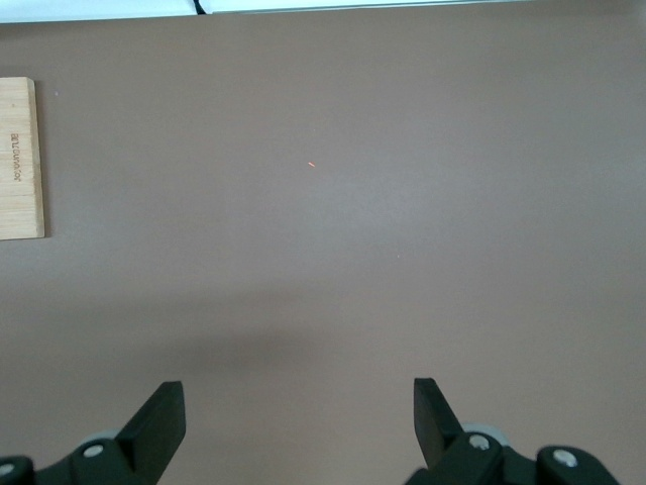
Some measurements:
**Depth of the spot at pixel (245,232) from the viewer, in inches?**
23.7 in

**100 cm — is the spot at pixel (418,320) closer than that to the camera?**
yes

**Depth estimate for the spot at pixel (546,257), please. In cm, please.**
61.3 cm

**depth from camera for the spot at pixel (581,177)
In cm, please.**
61.3 cm

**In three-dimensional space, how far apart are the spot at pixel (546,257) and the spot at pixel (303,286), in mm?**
386 mm

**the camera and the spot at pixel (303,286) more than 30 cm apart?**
yes

